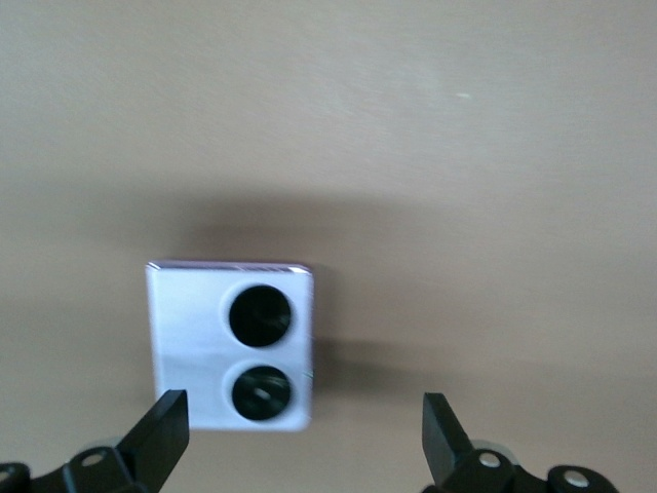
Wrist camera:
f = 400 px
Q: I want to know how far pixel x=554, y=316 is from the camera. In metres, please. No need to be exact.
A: 0.20
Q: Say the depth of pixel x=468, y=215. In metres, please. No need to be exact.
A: 0.19
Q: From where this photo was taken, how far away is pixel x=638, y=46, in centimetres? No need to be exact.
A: 17
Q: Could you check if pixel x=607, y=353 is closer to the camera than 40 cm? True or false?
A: True.
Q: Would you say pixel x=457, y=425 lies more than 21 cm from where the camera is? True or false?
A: False.
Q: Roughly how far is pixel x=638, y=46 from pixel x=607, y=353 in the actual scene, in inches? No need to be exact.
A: 6
